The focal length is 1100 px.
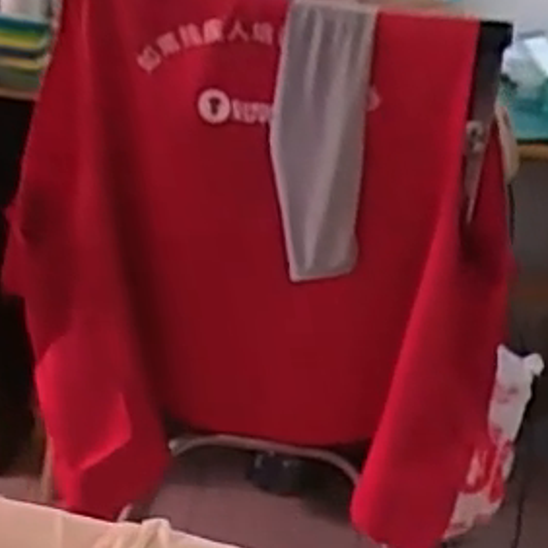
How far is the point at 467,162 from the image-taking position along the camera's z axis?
1.28 metres

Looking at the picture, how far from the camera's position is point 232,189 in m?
1.27

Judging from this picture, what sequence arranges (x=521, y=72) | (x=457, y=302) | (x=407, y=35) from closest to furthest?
(x=407, y=35)
(x=457, y=302)
(x=521, y=72)

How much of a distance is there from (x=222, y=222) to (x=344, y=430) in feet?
0.93

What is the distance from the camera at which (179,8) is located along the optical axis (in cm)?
124.2

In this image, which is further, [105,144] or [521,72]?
[521,72]

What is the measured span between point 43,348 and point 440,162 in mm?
517

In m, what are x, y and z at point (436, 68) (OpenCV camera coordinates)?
(0.179, -0.225, 1.228)

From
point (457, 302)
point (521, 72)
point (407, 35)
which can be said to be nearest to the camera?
point (407, 35)

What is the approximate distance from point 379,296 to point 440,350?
178 mm

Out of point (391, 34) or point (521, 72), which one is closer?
point (391, 34)

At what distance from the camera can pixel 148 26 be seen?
1.24 m

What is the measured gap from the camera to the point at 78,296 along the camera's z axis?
1.29m

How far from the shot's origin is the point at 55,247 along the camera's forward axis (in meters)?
1.28

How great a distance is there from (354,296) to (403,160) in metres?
0.17

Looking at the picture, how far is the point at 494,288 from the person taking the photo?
4.298 ft

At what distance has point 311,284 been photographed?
50.66 inches

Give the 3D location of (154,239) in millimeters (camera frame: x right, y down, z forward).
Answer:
(-137, -38, 1294)

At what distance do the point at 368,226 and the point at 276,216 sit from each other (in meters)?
0.11

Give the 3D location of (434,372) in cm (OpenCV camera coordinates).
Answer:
(21.2, 12.9, 144.0)

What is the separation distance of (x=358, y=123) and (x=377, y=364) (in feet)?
0.91

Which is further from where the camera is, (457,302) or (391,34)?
(457,302)

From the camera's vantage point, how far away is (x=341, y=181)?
1.27 metres
